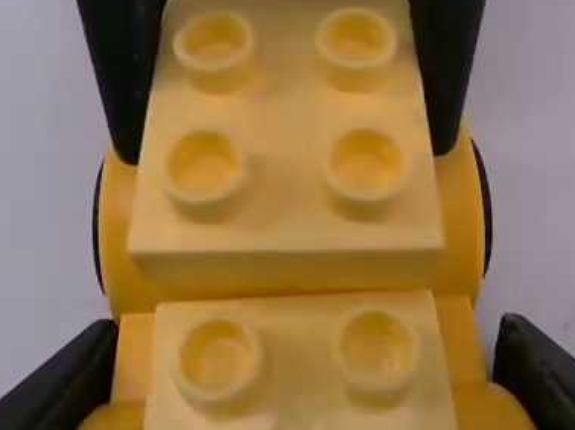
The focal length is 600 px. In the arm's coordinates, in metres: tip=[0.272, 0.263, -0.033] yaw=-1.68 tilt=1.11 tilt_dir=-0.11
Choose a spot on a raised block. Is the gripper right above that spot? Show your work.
Raised block: pixel (285, 113)
Going straight down, the gripper lands at: (309, 353)
Error right in the picture ≈ -0.003 m
Error up in the picture ≈ 0.015 m
Picture right, in the arm's axes = (cos(yaw), sin(yaw)) = (cos(-1.68), sin(-1.68)) = (-0.109, -0.994)
Picture up, in the arm's axes = (-sin(yaw), cos(yaw)) = (0.994, -0.109)
Move = error right × picture right + error up × picture up = -0.003 × (-0.109, -0.994) + 0.015 × (0.994, -0.109) = (0.015, 0.001) m
New position = tip + move = (0.272, 0.263) + (0.015, 0.001) = (0.287, 0.264) m
Distance to move = √(0.015² + 0.001²) = 0.015 m
Lined up (within 0.02 m)? 0.015 < 0.02, so yes
